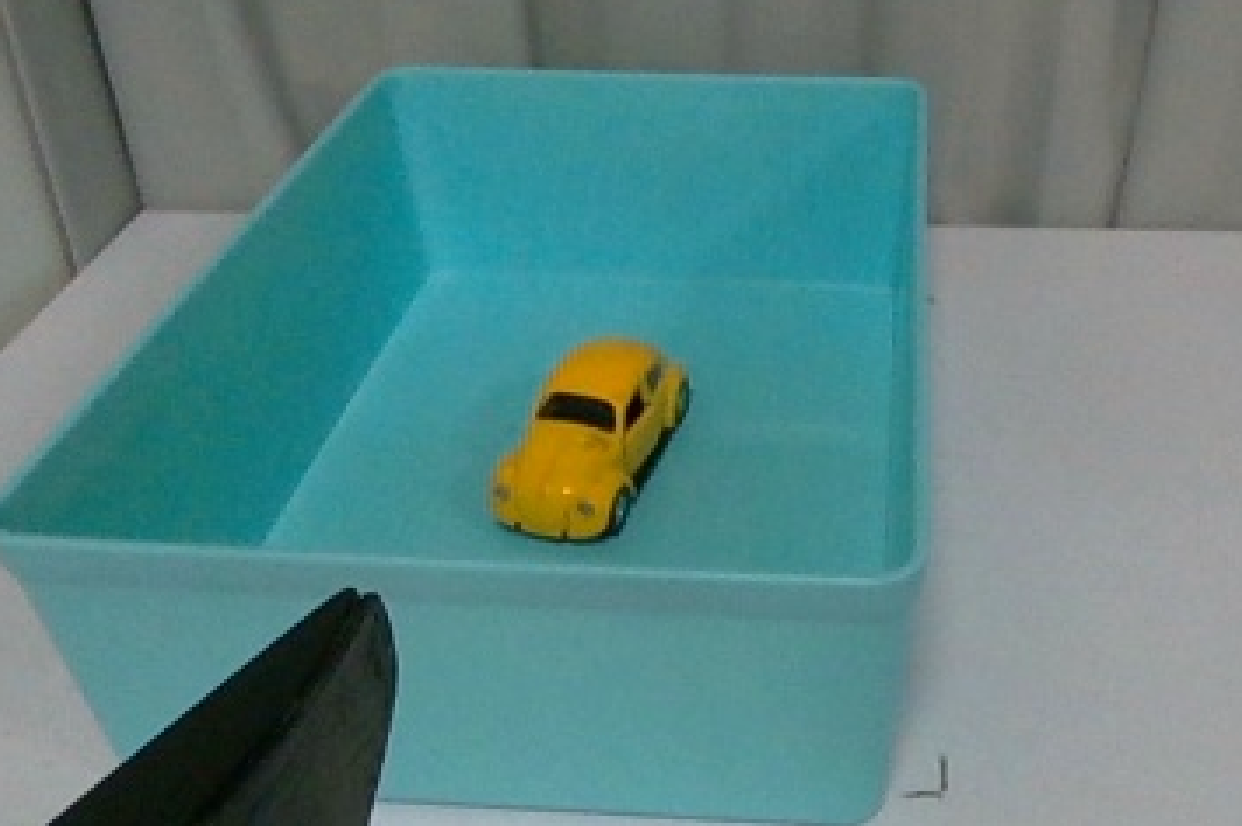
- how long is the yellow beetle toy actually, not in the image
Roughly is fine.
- around 80 mm
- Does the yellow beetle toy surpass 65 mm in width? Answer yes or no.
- no
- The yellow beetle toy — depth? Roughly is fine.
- around 477 mm
